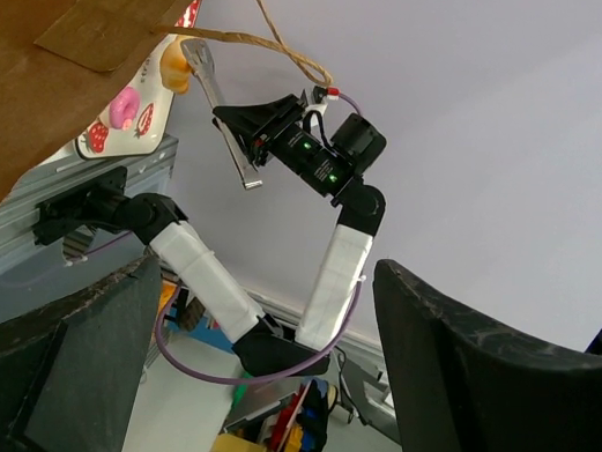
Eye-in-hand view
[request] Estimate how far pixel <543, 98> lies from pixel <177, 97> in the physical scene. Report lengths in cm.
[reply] The distance is about 67.5 cm.
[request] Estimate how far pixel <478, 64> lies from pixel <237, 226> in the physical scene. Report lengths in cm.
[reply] The distance is about 57.1 cm.
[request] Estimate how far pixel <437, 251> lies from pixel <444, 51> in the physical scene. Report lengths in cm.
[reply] The distance is about 38.0 cm.
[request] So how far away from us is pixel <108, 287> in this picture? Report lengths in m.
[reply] Depth: 0.108 m.
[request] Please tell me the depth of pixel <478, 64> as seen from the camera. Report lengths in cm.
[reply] Maybe 77.2 cm.
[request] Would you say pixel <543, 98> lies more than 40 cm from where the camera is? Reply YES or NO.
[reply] YES
